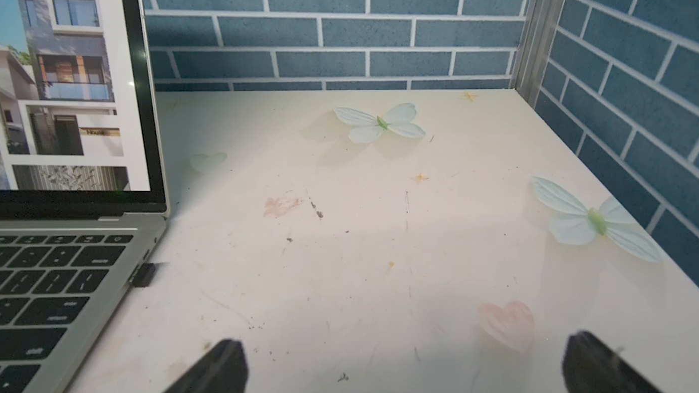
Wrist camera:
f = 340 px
How far must the fingertips go to be at the wireless mouse receiver located at (145, 274) (inches)? Write numbers in words.
=> eight inches
How far apart sideways are the gripper tips and the laptop located at (13, 313), and in what direction (inches)? Write numbers in words.
=> left: nine inches
How deep is the laptop located at (13, 313) relative to the fingertips, in the gripper's pointing direction (inches)? Write numbers in words.
=> three inches
